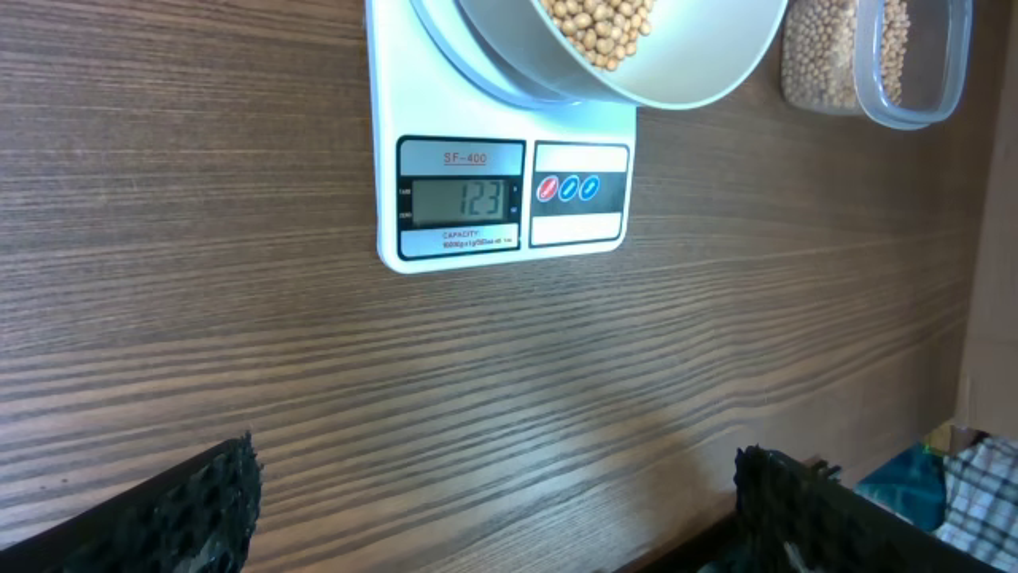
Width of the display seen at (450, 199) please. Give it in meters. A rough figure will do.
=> roughly 0.02 meters
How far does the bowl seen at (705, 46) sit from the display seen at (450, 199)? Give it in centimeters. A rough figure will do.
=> Around 14 centimeters.
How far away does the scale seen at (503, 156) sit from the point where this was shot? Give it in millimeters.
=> The camera is 251 millimeters from the scale seen at (503, 156).
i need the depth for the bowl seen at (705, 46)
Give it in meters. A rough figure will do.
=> I'd estimate 0.23 meters.
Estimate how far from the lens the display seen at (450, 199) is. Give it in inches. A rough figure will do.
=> About 9 inches from the camera.
